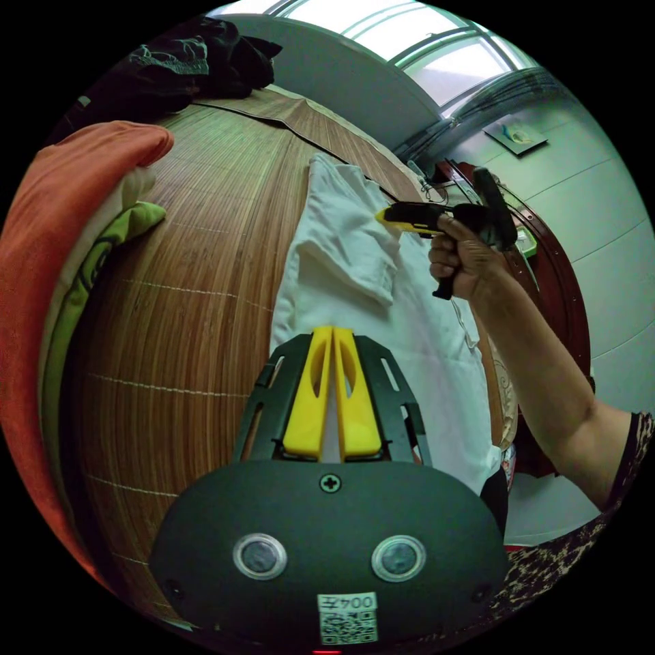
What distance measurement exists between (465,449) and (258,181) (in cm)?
63.6

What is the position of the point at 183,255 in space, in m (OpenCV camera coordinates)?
(-0.131, -0.070, 0.135)

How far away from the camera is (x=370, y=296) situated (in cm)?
26.2

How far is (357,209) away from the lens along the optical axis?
31.7cm

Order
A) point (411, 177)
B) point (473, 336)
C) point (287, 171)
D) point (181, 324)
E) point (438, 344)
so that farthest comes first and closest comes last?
point (411, 177), point (473, 336), point (438, 344), point (287, 171), point (181, 324)

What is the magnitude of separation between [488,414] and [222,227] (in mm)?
811

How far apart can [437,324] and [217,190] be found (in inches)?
17.92

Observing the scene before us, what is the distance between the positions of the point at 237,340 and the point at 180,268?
0.084 metres

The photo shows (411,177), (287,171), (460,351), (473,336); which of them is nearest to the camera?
(287,171)

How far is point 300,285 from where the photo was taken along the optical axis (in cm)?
20.0

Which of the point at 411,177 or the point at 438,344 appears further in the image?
the point at 411,177

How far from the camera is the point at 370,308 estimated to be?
0.853 ft

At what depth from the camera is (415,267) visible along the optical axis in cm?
41.2

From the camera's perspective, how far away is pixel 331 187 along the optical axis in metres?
0.299

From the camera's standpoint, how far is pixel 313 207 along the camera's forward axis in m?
0.243

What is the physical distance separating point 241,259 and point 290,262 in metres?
0.050

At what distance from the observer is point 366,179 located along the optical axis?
0.411 meters

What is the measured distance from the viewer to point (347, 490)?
1.73 inches

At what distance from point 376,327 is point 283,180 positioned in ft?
0.881

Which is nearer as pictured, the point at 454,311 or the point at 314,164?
the point at 314,164

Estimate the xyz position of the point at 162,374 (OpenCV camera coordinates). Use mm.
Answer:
(-118, 29, 105)

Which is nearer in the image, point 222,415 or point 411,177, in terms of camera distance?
point 222,415

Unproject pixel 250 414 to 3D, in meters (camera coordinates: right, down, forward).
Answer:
(-0.032, 0.032, 0.070)
